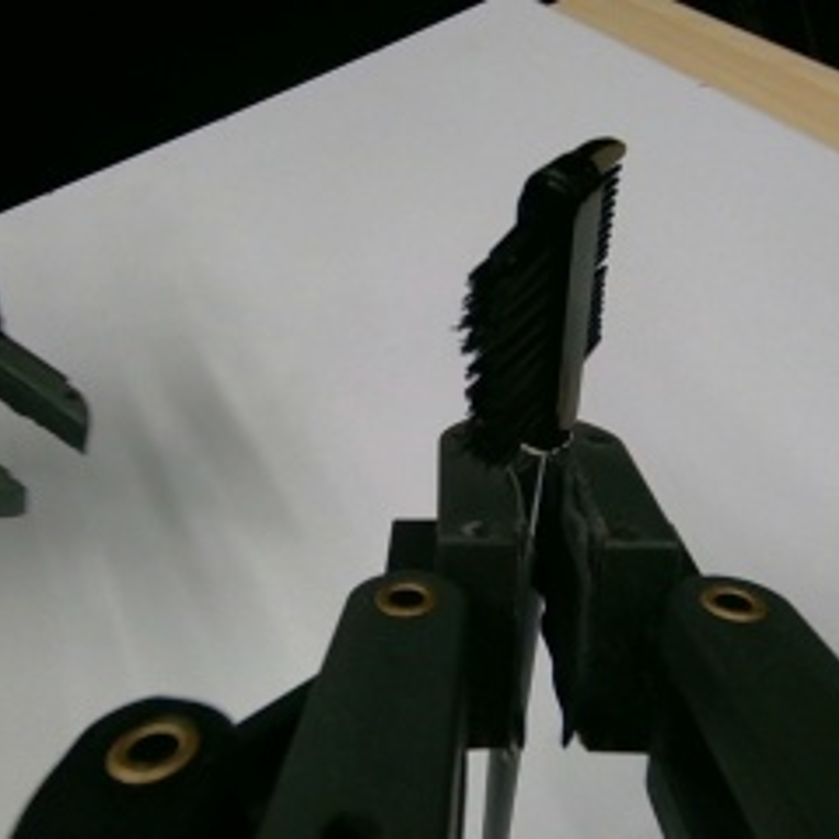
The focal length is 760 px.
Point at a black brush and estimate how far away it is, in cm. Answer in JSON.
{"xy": [533, 305], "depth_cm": 8.1}
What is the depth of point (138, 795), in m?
0.053
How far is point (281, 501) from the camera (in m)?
0.319
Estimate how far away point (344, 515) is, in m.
0.310
